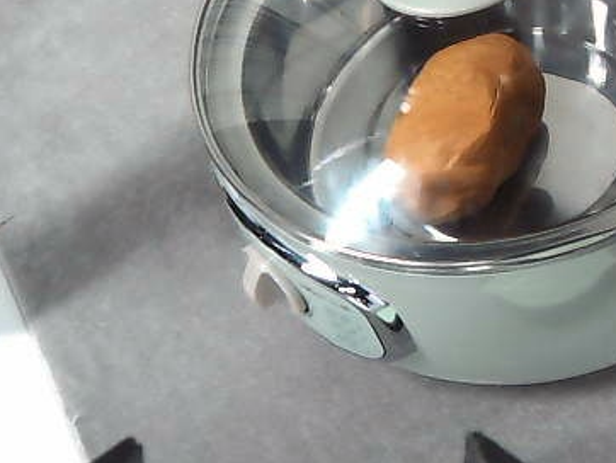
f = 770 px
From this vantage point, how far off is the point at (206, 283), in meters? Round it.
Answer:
0.45
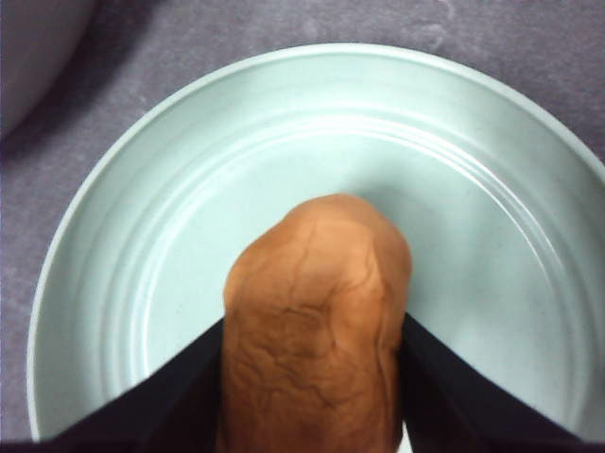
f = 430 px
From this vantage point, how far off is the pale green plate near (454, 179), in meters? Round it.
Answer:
0.15
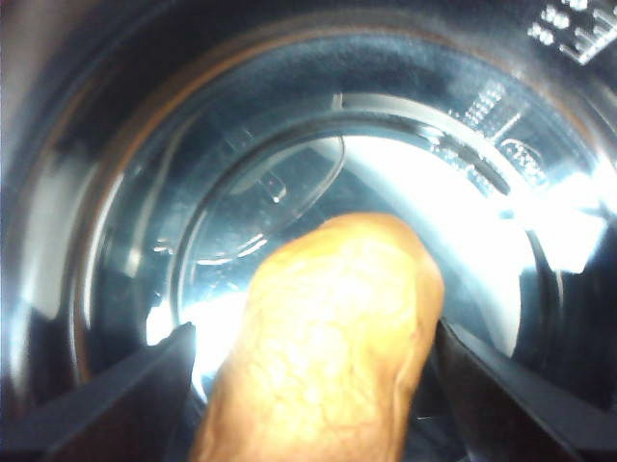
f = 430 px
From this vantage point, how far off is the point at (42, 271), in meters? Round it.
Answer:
0.14
